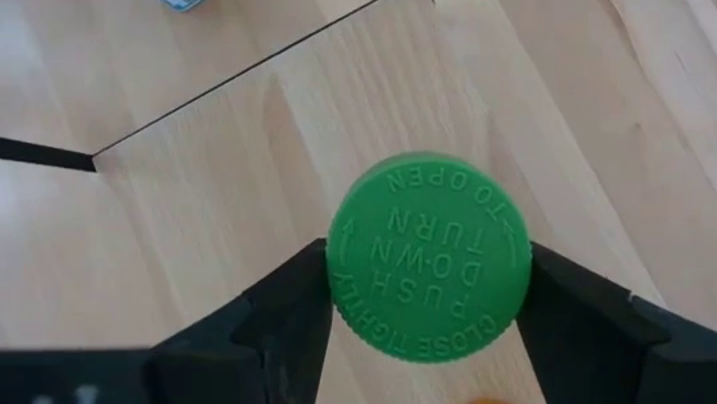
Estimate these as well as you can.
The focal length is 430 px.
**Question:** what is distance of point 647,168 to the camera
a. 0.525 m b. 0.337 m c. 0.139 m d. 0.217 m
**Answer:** d

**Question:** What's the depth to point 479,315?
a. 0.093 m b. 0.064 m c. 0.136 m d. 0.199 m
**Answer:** a

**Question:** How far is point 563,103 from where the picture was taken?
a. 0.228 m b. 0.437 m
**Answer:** a

